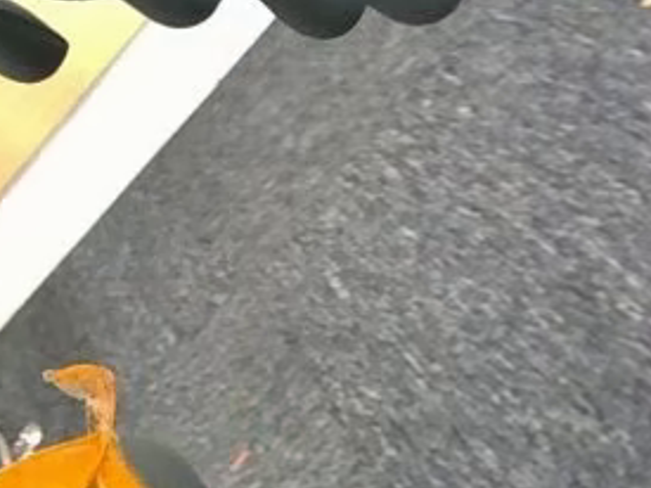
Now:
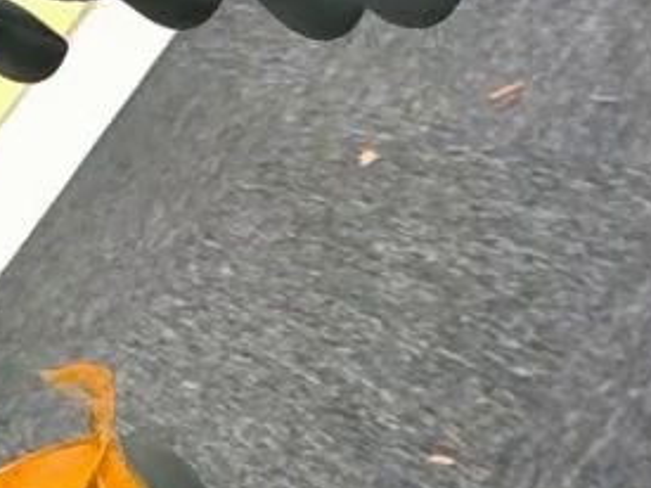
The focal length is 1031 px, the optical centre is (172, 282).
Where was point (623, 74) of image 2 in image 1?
out of view
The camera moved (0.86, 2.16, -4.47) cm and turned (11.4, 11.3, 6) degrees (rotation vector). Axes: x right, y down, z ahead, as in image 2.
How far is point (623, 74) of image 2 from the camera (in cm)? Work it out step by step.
Same point in image 1: out of view, so can't triangulate
Depth by eye ~ 55.9 cm
